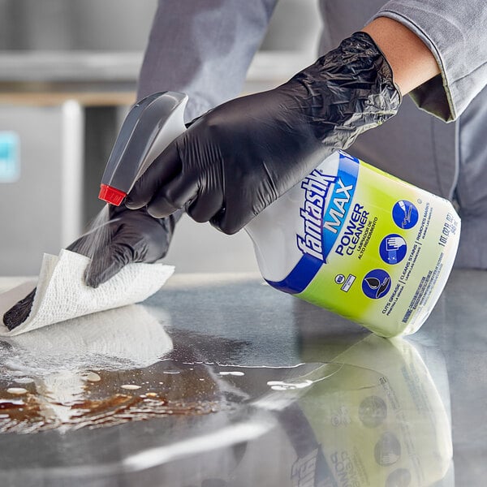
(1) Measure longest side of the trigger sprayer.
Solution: Approximately 26.9 cm.
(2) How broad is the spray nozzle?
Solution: Approximately 3.3 cm.
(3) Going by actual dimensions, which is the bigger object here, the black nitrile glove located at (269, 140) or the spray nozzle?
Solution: The black nitrile glove.
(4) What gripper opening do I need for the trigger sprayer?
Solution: Approximately 11.1 cm.
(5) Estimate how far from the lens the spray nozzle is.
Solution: Approximately 80.9 cm.
